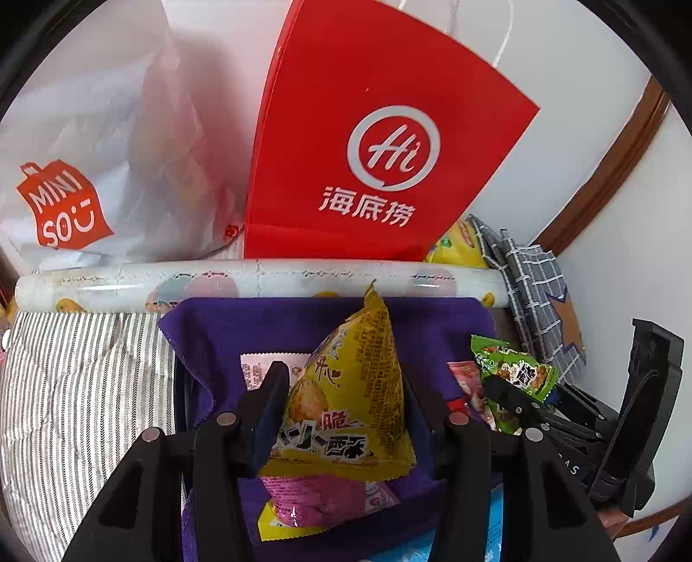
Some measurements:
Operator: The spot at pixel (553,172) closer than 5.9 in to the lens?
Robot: No
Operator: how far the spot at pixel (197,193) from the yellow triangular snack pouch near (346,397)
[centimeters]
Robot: 20.7
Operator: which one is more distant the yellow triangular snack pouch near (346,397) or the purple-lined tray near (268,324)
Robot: purple-lined tray
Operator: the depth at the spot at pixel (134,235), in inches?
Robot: 6.2
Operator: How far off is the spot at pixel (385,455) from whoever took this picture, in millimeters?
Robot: 87
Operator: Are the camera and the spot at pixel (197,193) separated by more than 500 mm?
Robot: No
